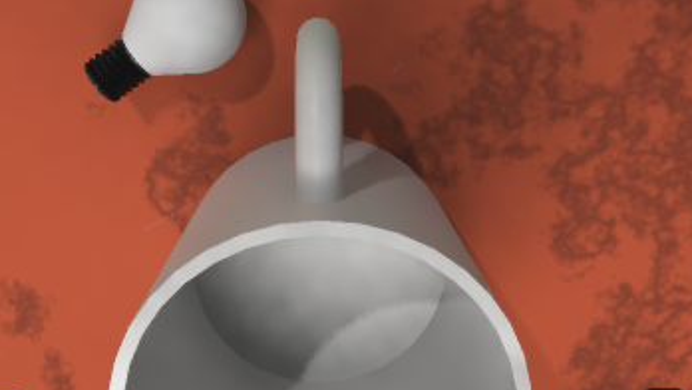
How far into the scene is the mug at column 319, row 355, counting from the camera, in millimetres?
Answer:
roughly 235 millimetres
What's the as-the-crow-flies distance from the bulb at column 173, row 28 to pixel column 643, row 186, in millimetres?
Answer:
roughly 154 millimetres
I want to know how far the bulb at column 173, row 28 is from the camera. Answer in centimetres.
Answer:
roughly 17.8 centimetres
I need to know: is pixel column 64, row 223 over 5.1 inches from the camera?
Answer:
yes
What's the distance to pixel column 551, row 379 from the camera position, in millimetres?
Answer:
roughly 245 millimetres
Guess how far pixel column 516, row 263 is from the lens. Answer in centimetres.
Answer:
roughly 23.3 centimetres
